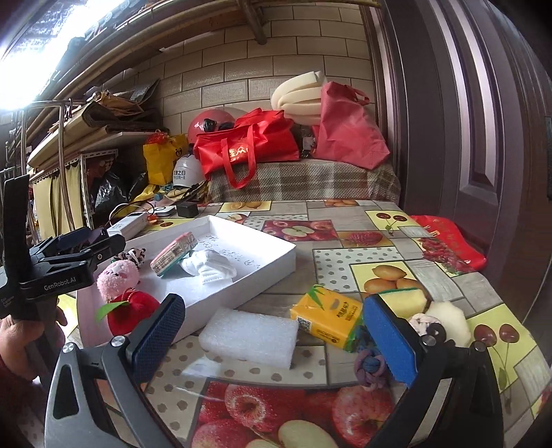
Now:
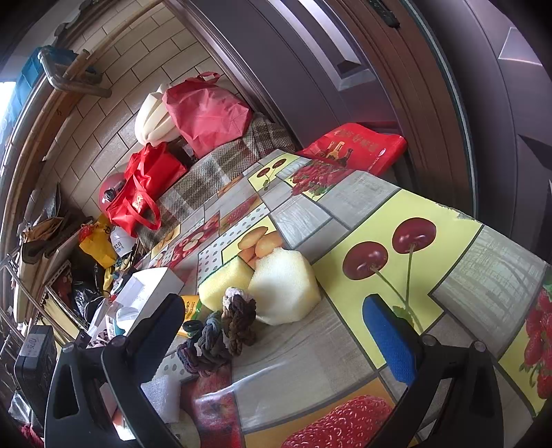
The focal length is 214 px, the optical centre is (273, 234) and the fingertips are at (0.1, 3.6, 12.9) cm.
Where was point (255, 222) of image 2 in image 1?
[388, 260]
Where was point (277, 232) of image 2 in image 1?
[419, 283]
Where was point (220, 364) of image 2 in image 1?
[387, 381]
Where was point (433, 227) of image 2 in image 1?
[518, 334]
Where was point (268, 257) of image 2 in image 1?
[437, 304]
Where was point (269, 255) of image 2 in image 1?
[437, 303]
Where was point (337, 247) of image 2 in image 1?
[469, 320]
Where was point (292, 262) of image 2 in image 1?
[461, 317]
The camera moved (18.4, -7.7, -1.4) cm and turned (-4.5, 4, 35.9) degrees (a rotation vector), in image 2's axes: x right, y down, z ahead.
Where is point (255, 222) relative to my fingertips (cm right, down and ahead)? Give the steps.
Match in image 1: (388, 260)
Lens distortion: too large to triangulate
Estimated depth: about 34.7 cm
Right of the camera: about -3.0 cm
Down from the camera: about -1.8 cm
Offset = (right, down, depth) - fingertips = (-3.0, -1.8, 34.7) - (0.1, 3.6, 12.9) = (-3.1, -5.4, 21.8) cm
Between the fingers? no
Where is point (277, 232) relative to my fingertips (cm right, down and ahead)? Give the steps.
Match in image 1: (419, 283)
Lens distortion: too large to triangulate
Estimated depth: about 27.9 cm
Right of the camera = (x - centre x) * depth / focal length = (277 - 273) * 27.9 / 214 = 0.5 cm
Down from the camera = (y - centre y) * depth / focal length = (232 - 234) * 27.9 / 214 = -0.3 cm
Offset = (right, down, depth) - fingertips = (0.5, -0.3, 27.9) - (0.1, 3.6, 12.9) = (0.4, -3.9, 15.0) cm
Between the fingers? no
